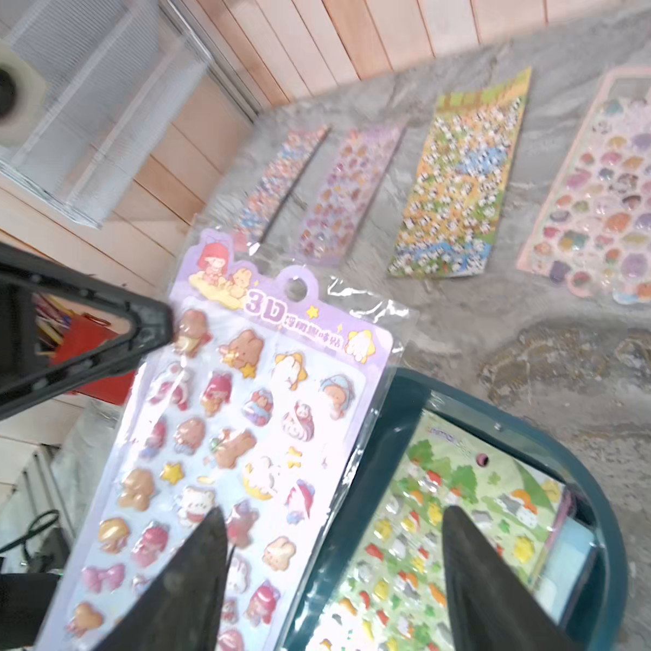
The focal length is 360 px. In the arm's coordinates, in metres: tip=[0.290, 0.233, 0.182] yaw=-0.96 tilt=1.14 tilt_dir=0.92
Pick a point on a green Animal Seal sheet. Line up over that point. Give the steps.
Green Animal Seal sheet: pixel (388, 606)
Going straight down, the gripper lands at: (501, 558)
Offset right in the image ≈ -0.069 m
Offset up in the image ≈ -0.024 m
Image right, in the arm's axes = (cos(yaw), sin(yaw)) = (cos(-0.96), sin(-0.96)) = (0.574, -0.819)
Image up, in the arm's axes = (-sin(yaw), cos(yaw)) = (0.819, 0.574)
Move = offset right × image right + offset up × image up = -0.069 × (0.574, -0.819) + (-0.024) × (0.819, 0.574) = (-0.059, 0.043) m
New position = tip + move = (0.290, 0.233) + (-0.059, 0.043) = (0.231, 0.276) m
Length of the move = √((-0.059)² + 0.043²) = 0.073 m
Already lined up (within 0.02 m)? 0.073 ≥ 0.02, so no
